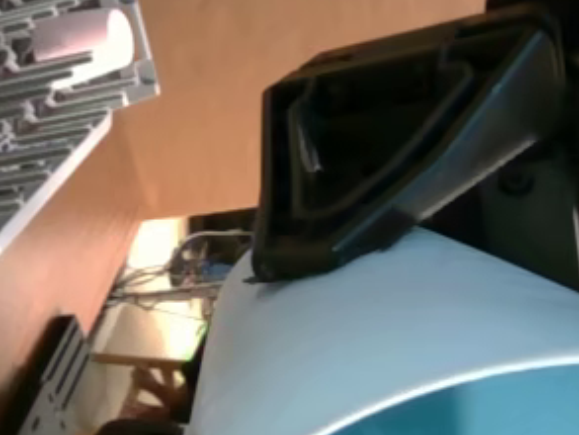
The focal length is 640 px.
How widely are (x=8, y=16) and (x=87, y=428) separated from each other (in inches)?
16.33

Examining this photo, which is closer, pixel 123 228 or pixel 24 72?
pixel 24 72

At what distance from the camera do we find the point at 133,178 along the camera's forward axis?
3.034ft

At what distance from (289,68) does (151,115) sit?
0.20 metres

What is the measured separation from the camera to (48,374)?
572 mm

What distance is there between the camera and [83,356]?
0.66 meters

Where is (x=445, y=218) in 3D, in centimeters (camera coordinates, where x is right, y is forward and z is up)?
(3.9, 17.6, 0.0)

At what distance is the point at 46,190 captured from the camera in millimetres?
536

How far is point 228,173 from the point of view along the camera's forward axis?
36.97 inches

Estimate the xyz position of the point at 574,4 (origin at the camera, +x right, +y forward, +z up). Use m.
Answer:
(0.083, 0.210, 0.063)

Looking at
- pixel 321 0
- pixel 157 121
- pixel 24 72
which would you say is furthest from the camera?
pixel 157 121

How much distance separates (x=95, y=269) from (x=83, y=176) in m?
0.11

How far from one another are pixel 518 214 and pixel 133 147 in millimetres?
815

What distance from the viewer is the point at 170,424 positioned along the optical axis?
1.485 ft

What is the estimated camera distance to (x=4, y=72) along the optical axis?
1.841 feet

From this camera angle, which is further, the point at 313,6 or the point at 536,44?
the point at 313,6

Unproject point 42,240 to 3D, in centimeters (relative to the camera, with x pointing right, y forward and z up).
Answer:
(-25.4, 63.1, -2.3)

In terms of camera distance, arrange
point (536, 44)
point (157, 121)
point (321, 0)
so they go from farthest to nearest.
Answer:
point (157, 121), point (321, 0), point (536, 44)

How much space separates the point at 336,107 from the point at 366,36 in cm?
73.2

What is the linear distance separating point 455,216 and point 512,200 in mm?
15

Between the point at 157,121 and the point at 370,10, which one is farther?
the point at 157,121

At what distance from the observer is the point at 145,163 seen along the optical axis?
3.066ft

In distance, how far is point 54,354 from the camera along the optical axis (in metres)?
0.59
